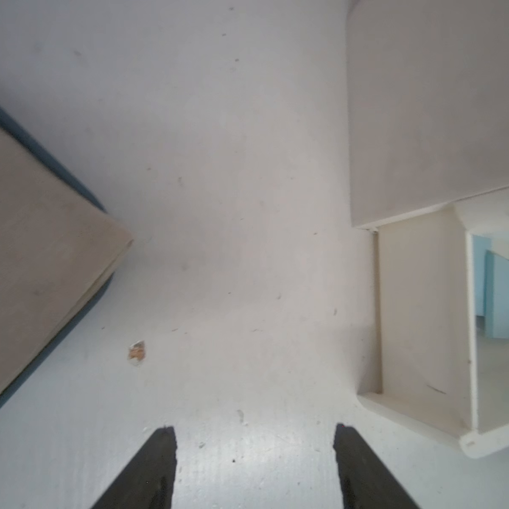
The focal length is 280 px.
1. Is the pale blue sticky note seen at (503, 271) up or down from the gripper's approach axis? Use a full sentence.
To aim directly at the pale blue sticky note seen at (503, 271), the end effector must shift, in its own frame, down.
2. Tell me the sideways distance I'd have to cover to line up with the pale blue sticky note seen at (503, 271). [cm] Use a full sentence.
The side offset from the fingertips to the pale blue sticky note seen at (503, 271) works out to 27.2 cm right.
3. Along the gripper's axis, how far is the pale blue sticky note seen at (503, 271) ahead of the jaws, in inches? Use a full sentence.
The approach depth from the fingertips to the pale blue sticky note seen at (503, 271) is about 8.2 in.
